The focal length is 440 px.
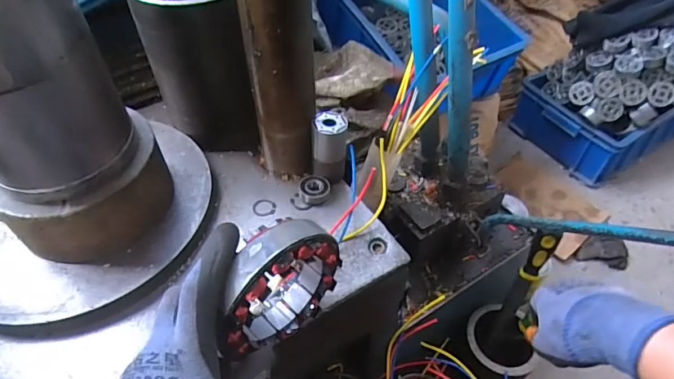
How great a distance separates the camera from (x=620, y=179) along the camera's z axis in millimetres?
1135

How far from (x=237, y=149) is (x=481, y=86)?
0.649 meters

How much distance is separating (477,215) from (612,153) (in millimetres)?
634

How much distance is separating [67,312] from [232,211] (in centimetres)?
17.3

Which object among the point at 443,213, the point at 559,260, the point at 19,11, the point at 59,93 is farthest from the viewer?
the point at 559,260

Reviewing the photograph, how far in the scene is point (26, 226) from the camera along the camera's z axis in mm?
376

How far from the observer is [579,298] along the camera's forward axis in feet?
1.398

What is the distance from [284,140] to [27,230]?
24.5 centimetres

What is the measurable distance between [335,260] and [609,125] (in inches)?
37.76

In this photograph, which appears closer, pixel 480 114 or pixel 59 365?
pixel 59 365

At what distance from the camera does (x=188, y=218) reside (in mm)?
449

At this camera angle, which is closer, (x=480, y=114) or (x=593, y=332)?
(x=593, y=332)

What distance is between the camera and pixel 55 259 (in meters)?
0.408

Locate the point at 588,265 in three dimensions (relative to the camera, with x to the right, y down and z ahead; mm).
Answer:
(540, 163, 954)

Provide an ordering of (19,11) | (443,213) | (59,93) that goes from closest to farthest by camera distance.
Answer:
(19,11), (59,93), (443,213)

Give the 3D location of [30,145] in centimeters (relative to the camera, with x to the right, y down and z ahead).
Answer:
(-23.2, -3.3, 33.6)

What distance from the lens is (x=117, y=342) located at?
38.7cm

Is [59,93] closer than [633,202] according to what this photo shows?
Yes

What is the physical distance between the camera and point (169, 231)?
0.439m

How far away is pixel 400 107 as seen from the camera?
0.543m

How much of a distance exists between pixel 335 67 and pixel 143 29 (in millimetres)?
443

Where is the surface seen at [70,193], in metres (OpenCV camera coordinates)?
(-0.220, 0.003, 0.365)

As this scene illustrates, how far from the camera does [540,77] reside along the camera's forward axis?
3.806ft
